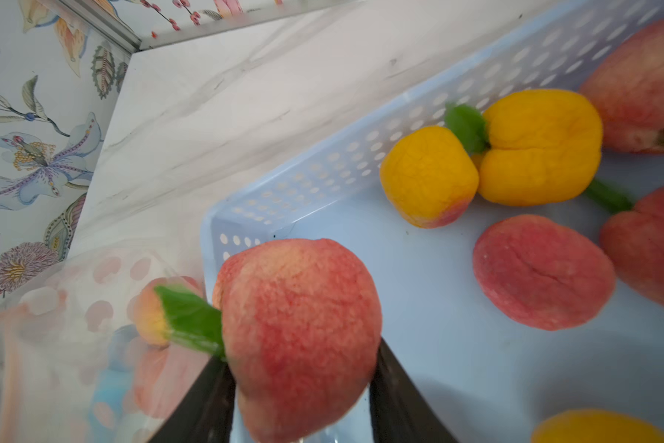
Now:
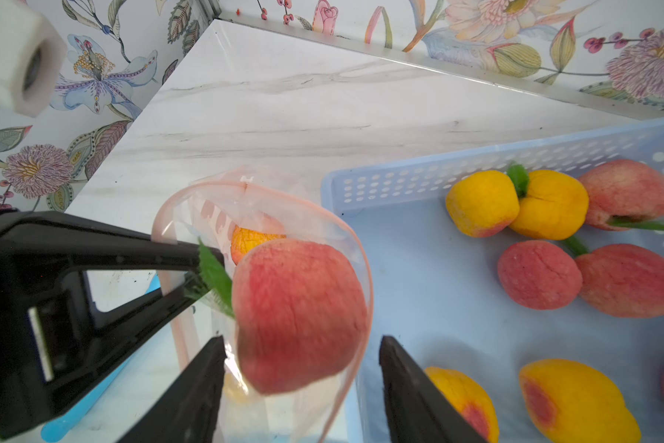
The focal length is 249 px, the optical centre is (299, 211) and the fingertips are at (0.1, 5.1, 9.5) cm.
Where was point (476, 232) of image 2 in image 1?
[424, 224]
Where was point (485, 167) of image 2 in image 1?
[415, 125]
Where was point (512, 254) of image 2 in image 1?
[482, 249]
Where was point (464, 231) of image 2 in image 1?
[414, 224]
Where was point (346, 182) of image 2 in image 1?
[237, 211]
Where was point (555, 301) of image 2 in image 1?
[564, 320]
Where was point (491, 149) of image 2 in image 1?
[400, 101]
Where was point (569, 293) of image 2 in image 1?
[587, 304]
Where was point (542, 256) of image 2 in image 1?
[521, 252]
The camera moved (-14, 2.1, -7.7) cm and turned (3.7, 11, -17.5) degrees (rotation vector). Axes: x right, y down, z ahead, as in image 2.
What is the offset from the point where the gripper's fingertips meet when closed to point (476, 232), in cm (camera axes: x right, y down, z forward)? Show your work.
Match in image 1: (424, 224)
Lens distortion: small
With the camera's turn undone = (424, 224) rotated by (-3.7, -11, 17.5) degrees = (359, 266)
Disparity in x = 359 − 476 = -117 px
Pixels from centre = 359 − 299 = 60 px
Depth = (focal length × move right − pixels from centre × move ahead) / disparity = (249 × (-14) − 60 × (-7.7)) / (-117) = (-3486 − (-462)) / (-117) = -3024 / (-117) = 25.8 cm
Right of the camera ≈ 18.3 cm
Down from the camera ≈ 2.0 cm
From the fingertips = (right, down, depth) − fingertips = (18.3, 2.0, 25.8) − (0.1, 5.1, 9.5) = (18.2, -3.1, 16.3) cm
Between the fingers? no
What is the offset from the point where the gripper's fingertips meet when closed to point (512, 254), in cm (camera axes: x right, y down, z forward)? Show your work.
Match in image 1: (482, 249)
Lens distortion: small
With the camera's turn undone = (482, 249) rotated by (-3.7, -11, 17.5) degrees = (400, 303)
Disparity in x = 400 − 512 = -112 px
Pixels from centre = 400 − 299 = 101 px
Depth = (focal length × move right − pixels from centre × move ahead) / disparity = (249 × (-14) − 101 × (-7.7)) / (-112) = (-3486 − (-777.7)) / (-112) = -2708.3 / (-112) = 24.2 cm
Right of the camera ≈ 20.7 cm
Down from the camera ≈ 3.9 cm
From the fingertips = (right, down, depth) − fingertips = (20.7, 3.9, 24.2) − (0.1, 5.1, 9.5) = (20.6, -1.2, 14.7) cm
Between the fingers? no
